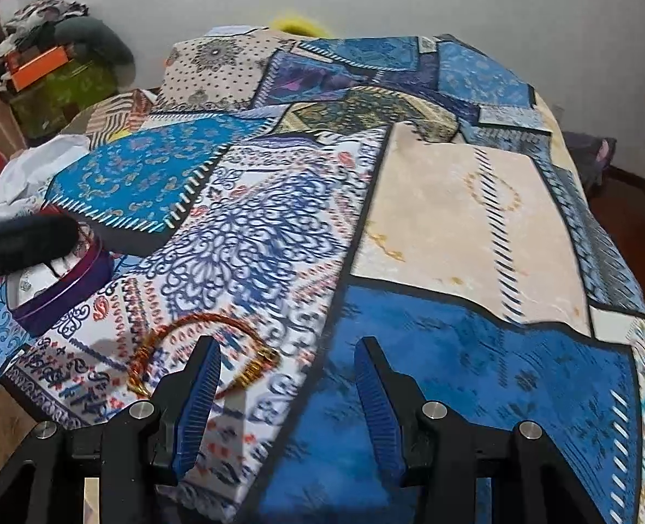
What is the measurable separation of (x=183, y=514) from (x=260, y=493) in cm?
2.8

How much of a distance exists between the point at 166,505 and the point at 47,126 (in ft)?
6.04

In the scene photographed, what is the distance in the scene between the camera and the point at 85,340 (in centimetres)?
15.4

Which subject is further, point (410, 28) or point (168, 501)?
point (410, 28)

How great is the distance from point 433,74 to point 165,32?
4.547ft

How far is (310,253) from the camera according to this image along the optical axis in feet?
0.65

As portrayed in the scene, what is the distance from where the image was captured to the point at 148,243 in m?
0.26

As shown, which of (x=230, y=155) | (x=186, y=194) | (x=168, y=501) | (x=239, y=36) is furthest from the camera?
(x=239, y=36)

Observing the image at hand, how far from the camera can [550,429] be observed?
122 millimetres

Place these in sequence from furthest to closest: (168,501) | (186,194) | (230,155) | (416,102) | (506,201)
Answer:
1. (416,102)
2. (230,155)
3. (186,194)
4. (506,201)
5. (168,501)

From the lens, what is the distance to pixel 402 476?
6.4cm

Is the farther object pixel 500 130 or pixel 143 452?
pixel 500 130

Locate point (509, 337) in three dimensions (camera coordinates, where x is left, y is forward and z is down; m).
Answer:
(-0.104, 0.162, 0.040)

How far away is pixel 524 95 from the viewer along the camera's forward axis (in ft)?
1.71

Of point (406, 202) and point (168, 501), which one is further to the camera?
point (406, 202)

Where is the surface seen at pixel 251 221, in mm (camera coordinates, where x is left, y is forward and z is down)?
(44, 204, -25)

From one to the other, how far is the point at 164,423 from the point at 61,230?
0.269ft

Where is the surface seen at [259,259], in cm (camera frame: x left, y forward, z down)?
(3.5, 18.8, -0.1)

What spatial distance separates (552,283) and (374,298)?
5.21 inches

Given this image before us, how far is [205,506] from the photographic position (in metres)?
0.09

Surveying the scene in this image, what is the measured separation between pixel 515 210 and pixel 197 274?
0.826 feet

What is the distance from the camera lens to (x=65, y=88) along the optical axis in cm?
106.4

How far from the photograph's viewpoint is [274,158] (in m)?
0.31
